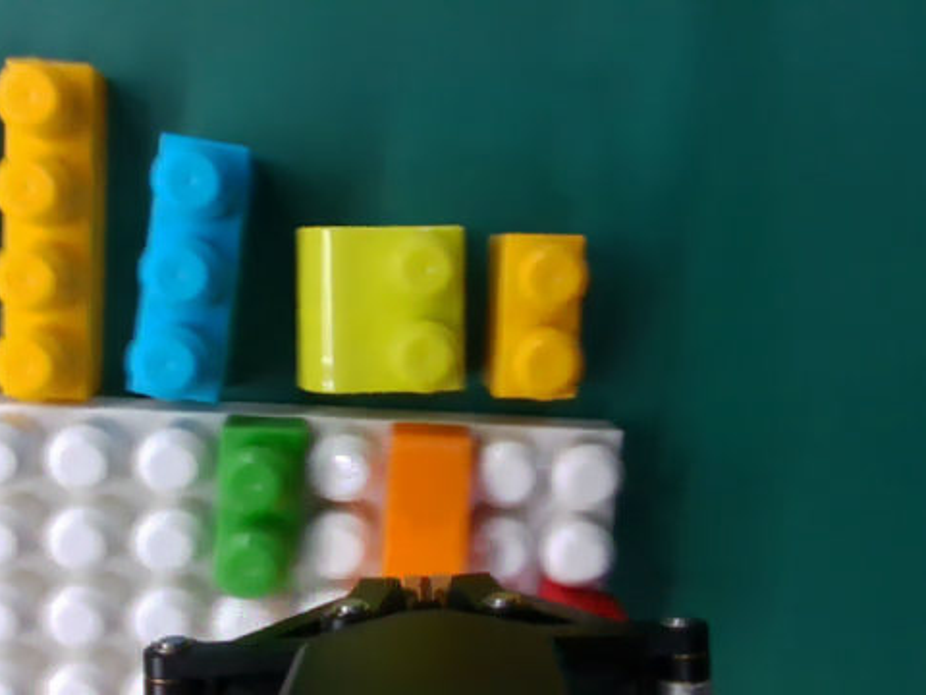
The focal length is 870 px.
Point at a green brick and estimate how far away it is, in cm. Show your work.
Location: (259, 506)
Edge pixels: (252, 596), (266, 417)
Span in pixels = sqrt((266 - 252)^2 + (596 - 417)^2) = 180 px
Physical span ≈ 6.6 cm
Depth = focal length * physical span / span in pixels = 870 * 6.6 / 180 = 31.9 cm
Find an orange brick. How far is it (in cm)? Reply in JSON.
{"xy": [429, 497], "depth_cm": 32.9}
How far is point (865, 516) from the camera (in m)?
0.401
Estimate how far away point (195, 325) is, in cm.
32.0
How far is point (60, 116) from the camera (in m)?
0.316
